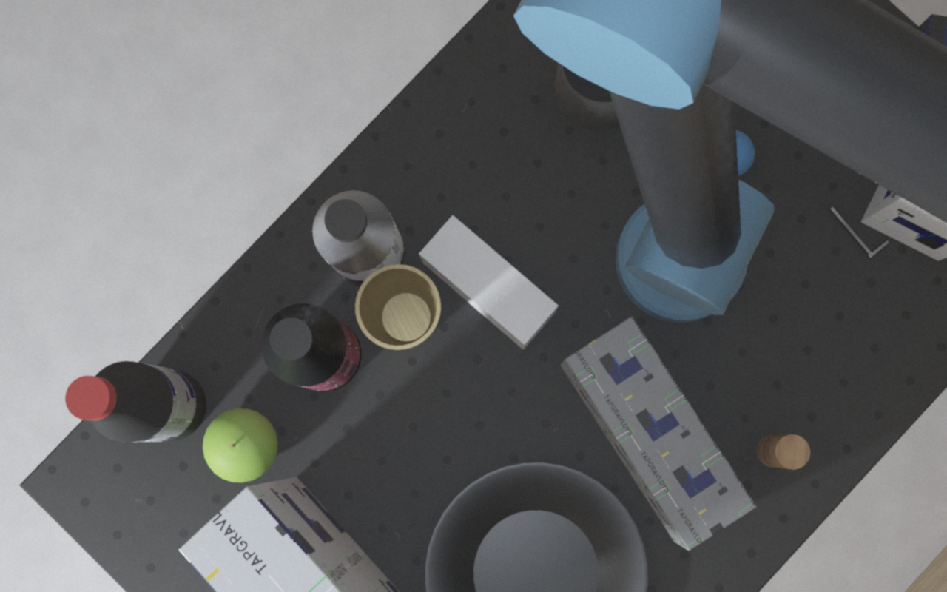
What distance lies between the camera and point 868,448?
1.124 metres

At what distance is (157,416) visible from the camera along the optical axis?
99.5 cm

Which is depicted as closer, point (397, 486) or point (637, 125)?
point (637, 125)

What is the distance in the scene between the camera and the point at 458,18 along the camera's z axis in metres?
1.907

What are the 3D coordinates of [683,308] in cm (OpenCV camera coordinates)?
(17.1, 1.1, 110.4)

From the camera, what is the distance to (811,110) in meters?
0.548

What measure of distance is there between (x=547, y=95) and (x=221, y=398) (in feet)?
1.238

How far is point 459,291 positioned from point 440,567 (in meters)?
0.227

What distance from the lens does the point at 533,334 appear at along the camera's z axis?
1.077 m

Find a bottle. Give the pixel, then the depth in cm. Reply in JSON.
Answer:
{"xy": [311, 348], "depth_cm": 96.2}

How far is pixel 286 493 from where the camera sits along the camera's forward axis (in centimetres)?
102.7

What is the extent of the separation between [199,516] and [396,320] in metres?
0.231

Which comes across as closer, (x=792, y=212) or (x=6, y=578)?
(x=792, y=212)

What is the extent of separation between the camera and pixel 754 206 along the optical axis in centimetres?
98.7

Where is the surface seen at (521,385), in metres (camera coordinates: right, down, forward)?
(0.041, 0.075, 1.136)

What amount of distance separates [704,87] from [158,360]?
25.84 inches

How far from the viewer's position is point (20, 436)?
1860mm
